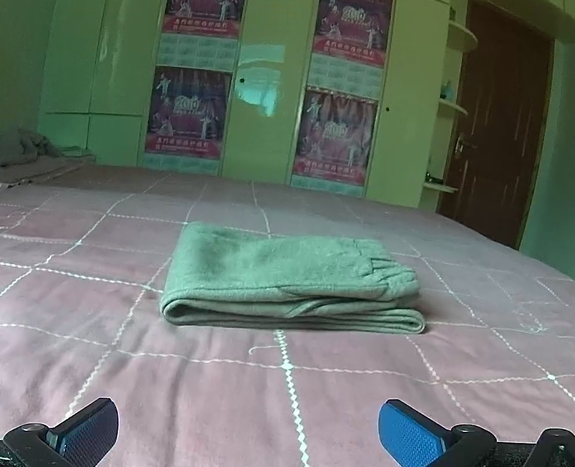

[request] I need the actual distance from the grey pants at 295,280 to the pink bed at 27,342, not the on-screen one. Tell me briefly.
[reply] 29.3 cm
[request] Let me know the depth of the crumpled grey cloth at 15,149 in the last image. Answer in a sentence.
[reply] I'd say 137.0 cm.
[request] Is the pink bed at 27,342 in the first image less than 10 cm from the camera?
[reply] no
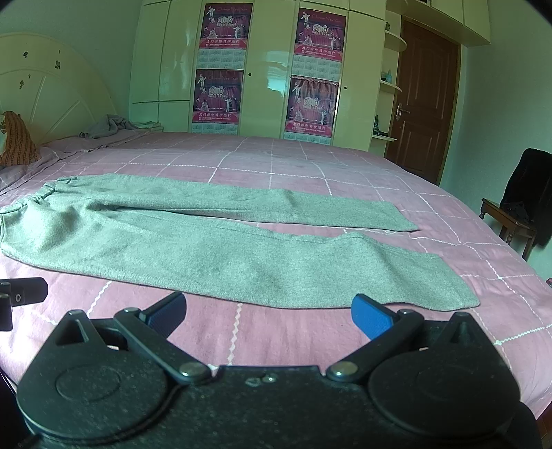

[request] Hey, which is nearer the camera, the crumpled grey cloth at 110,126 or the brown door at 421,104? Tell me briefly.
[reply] The crumpled grey cloth, I think.
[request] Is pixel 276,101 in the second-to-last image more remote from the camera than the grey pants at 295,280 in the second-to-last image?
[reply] yes
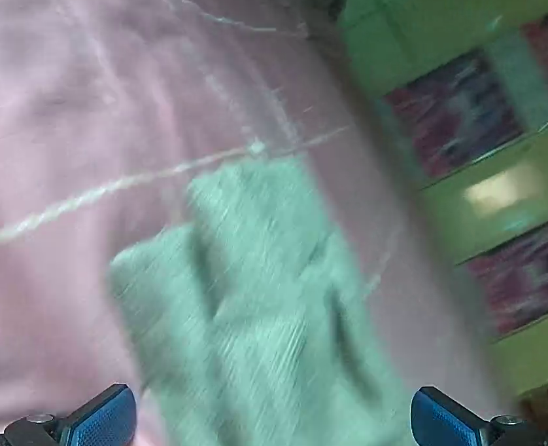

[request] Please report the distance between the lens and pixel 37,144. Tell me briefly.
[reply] Somewhere near 17.7 cm.
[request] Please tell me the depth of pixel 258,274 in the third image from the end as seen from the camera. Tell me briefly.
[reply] Estimated at 48.4 cm.
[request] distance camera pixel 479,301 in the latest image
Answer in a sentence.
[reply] I'd estimate 206.2 cm.
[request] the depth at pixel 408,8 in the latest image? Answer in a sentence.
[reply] The depth is 191.3 cm.
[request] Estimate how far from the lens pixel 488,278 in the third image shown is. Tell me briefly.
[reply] Around 203.5 cm.
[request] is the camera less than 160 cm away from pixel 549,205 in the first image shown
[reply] no
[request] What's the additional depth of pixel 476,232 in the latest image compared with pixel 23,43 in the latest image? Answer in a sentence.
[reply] Pixel 476,232 in the latest image is farther by 182.0 cm.
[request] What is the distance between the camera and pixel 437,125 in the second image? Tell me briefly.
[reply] 237.4 cm from the camera.
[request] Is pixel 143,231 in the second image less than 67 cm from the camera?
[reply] yes
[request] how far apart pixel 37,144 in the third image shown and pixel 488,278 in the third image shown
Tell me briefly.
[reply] Best guess: 215.6 cm.
